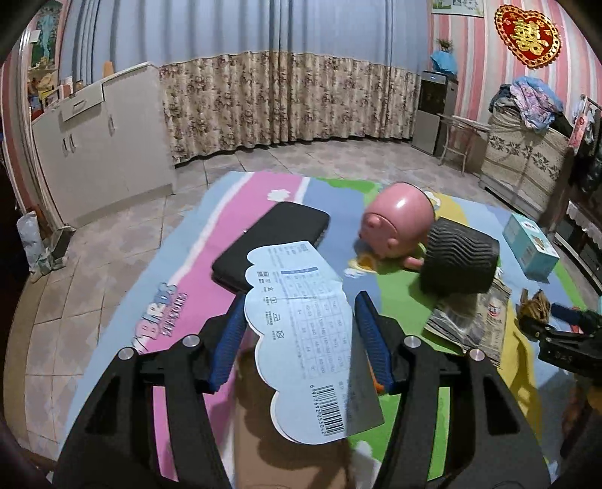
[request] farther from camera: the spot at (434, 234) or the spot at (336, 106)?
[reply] spot at (336, 106)
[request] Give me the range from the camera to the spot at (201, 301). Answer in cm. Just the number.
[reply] 20
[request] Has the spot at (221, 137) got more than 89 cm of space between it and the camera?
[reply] yes
